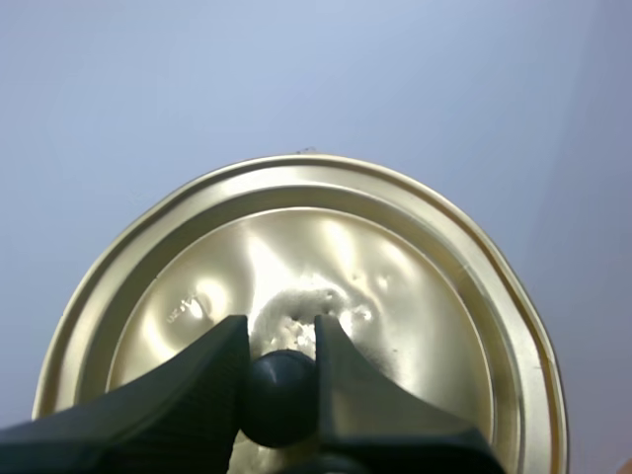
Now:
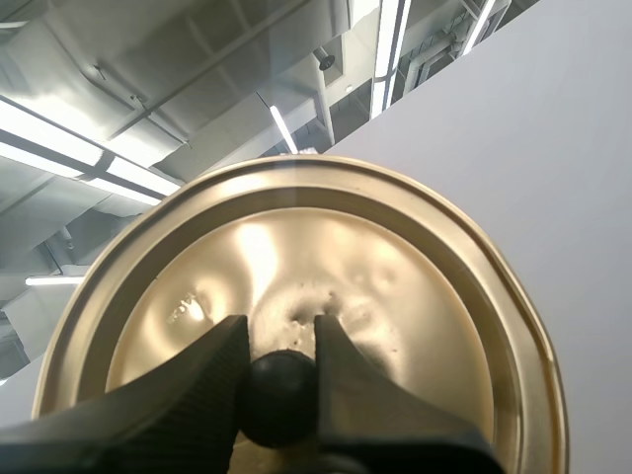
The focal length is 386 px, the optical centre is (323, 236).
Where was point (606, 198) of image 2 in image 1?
[408, 76]
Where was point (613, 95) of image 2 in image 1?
out of view
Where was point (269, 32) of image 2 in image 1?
out of view
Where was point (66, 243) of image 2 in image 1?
out of view
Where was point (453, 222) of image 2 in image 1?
moved
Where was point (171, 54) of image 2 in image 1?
out of view
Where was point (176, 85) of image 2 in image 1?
out of view
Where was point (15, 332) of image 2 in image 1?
out of view
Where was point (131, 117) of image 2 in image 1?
out of view
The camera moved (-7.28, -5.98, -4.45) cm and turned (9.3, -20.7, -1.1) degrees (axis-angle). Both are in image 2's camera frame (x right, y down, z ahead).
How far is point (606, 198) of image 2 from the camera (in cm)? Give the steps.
Same point in image 1: (408, 76)
Lens distortion: small
Corrected for the turn = (408, 76) rotated by (-9.3, 20.7, 1.1) degrees = (568, 130)
Parallax in y = 130 - 198 = -68 px
Pixels from centre = 130 - 236 = -106 px
Depth = (focal length * move down - pixels from centre * move ahead) / parallax = (386 * (-5.98) - (-106) * (-4.45)) / (-68) = (-2308.28 - 471.7) / (-68) = -2779.98 / (-68) = 40.9 cm
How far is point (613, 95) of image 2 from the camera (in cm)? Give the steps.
Same point in image 1: out of view, so can't triangulate
Estimated depth: about 42.9 cm
